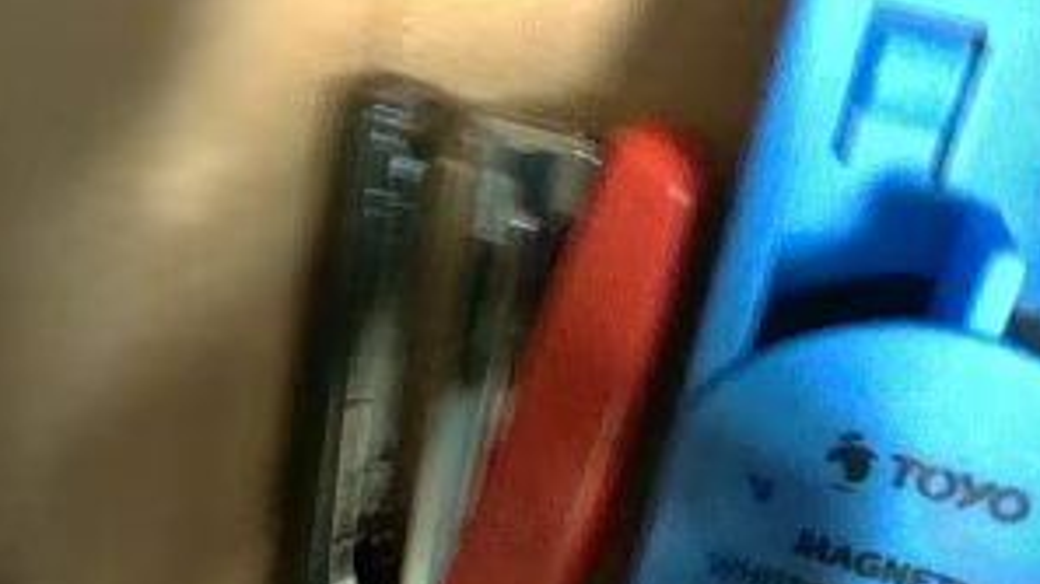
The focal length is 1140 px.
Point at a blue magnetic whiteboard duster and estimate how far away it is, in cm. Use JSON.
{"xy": [936, 354], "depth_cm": 9.9}
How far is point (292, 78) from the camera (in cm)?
12.1
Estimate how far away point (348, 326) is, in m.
0.139
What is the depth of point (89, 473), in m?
0.104
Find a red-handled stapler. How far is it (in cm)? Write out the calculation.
Position in the image: (509, 494)
Edge pixels: (485, 488), (600, 532)
Size in pixels = √((600 - 485)² + (532 - 488)²) = 123 px
True size ≈ 1.4 cm
Depth = focal length · true size / size in pixels = 1140 · 1.4 / 123 = 13.0 cm
